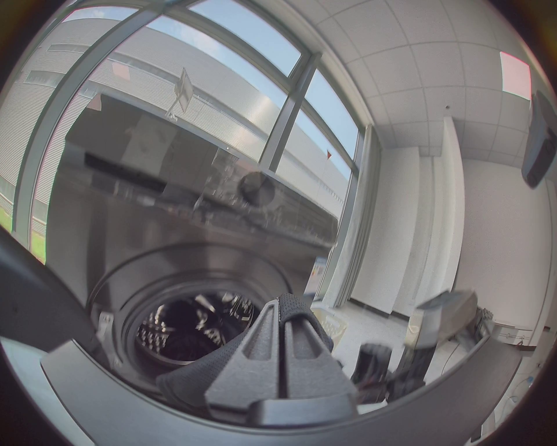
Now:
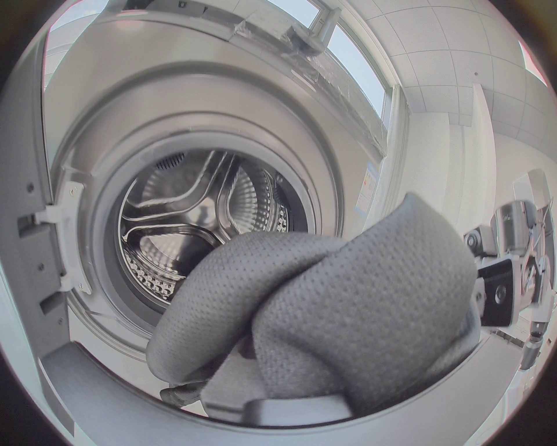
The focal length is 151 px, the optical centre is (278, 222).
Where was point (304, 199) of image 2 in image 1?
[258, 304]
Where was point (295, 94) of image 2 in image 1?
[246, 242]
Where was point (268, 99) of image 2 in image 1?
[225, 251]
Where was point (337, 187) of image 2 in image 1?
[285, 286]
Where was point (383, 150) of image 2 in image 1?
[330, 242]
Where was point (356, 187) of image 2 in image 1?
[303, 279]
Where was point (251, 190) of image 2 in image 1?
hidden
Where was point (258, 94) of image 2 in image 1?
[217, 250]
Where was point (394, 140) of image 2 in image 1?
[366, 178]
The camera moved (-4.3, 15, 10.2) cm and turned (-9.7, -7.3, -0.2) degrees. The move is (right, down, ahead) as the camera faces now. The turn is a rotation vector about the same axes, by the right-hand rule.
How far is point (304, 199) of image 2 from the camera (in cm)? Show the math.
In image 1: (258, 304)
Lens distortion: too large to triangulate
Depth ≈ 21.2 cm
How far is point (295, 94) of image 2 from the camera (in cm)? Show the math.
In image 1: (246, 242)
Lens distortion: too large to triangulate
Depth ≈ 15.2 cm
